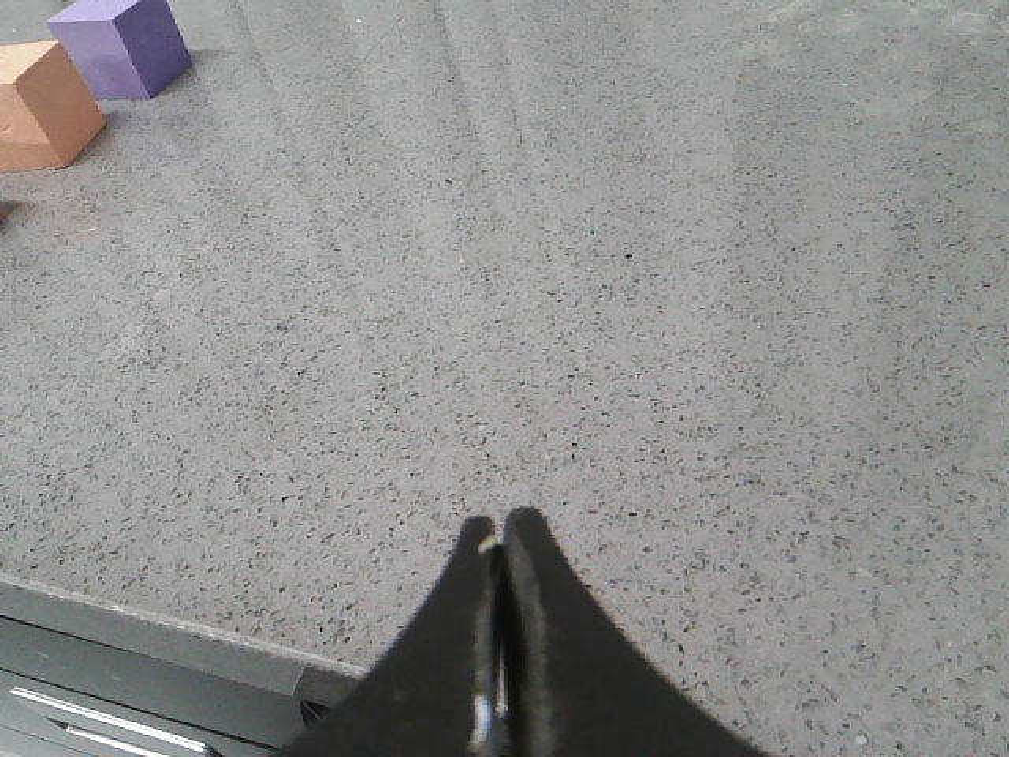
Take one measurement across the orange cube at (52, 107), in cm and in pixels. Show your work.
Physical size ≈ 8.0 cm
Edges: (52, 41), (52, 166)
Size in the image = 166 - 41 = 125 px
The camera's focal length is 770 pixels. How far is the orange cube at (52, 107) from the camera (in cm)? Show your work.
Depth = focal length × physical size / size in the image = 770 × 8.0 / 125 = 49.3 cm
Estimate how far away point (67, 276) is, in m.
0.429
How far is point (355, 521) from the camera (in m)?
0.286
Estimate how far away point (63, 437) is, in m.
0.340
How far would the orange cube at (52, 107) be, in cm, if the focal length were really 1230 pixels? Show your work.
Depth = focal length × physical size / size in the image = 1230 × 8.0 / 125 = 78.7 cm
